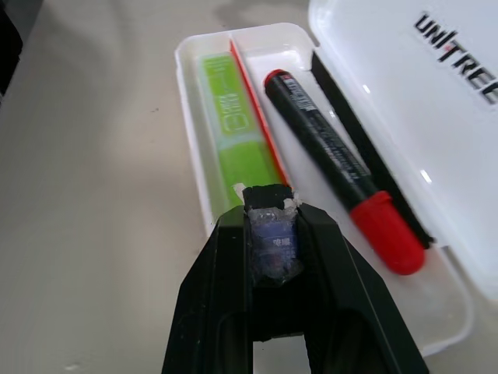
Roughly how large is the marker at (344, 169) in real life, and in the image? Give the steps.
True span ≈ 12.0 cm
Endpoints: (276, 70), (414, 271)
Span in pixels = √((414 − 276)² + (271 − 70)²) = 244 px
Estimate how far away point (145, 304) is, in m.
0.123
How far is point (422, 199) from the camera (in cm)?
12.7
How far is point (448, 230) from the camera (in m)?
0.118
